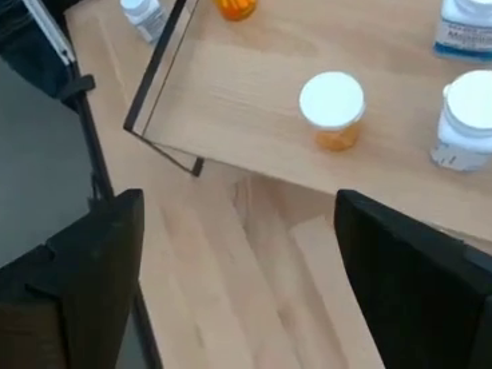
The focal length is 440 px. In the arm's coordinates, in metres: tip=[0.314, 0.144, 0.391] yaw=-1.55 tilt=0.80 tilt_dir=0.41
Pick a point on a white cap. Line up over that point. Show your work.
White cap: at (330, 95)
Spot straight below the gripper: (341, 267)
Gap right in the image ≈ 0.011 m (measured parallel to the ground, though from here the point appears left of the landing spot)
Gap up in the image ≈ 0.113 m
Image right, in the arm's axes = (cos(yaw), sin(yaw)) = (cos(-1.55), sin(-1.55)) = (0.021, -1.000)
Image up, in the arm's axes = (-sin(yaw), cos(yaw)) = (1.000, 0.021)
Move = gap right × image right + gap up × image up = 0.011 × (0.021, -1.000) + 0.113 × (1.000, 0.021) = (0.113, -0.009) m
New position = tip + move = (0.314, 0.144) + (0.113, -0.009) = (0.427, 0.135) m
Distance to move = √(0.113² + (-0.009)²) = 0.113 m
Lined up to begin with (within 0.02 m)? 0.113 ≥ 0.02, so no
